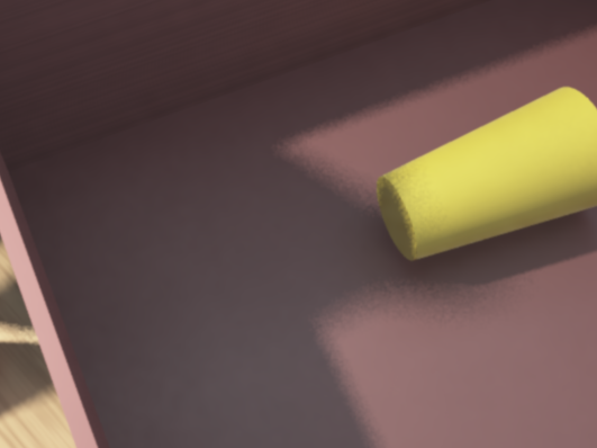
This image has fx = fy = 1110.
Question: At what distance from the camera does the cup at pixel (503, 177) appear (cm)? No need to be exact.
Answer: ~57 centimetres

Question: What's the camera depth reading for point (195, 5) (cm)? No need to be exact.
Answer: ~56 centimetres

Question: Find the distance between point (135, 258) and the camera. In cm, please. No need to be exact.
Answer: ~61 centimetres

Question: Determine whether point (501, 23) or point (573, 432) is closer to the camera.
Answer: point (573, 432)

